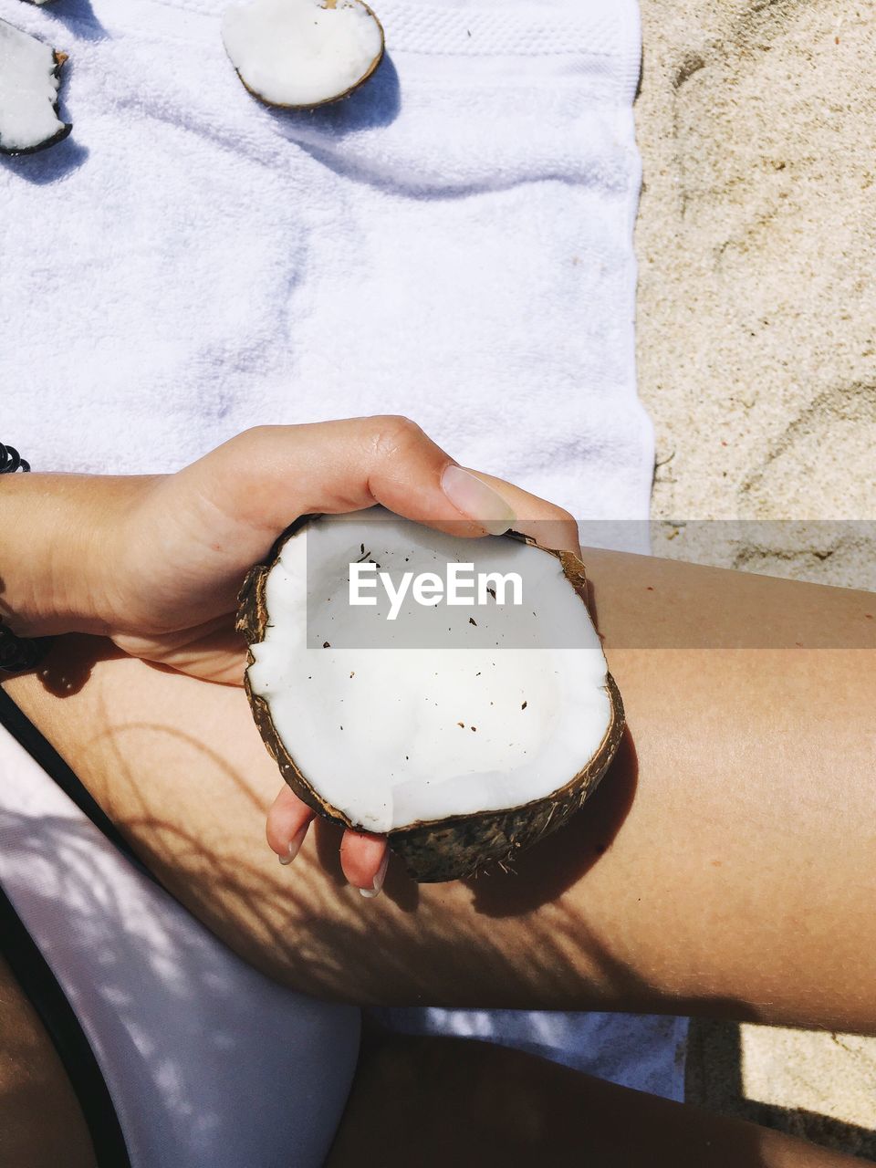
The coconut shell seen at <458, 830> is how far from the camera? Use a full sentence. The distance from the camera to the coconut shell seen at <458, 830> is 26.8 cm.
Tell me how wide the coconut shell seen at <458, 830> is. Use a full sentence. The coconut shell seen at <458, 830> is approximately 8.8 cm in width.
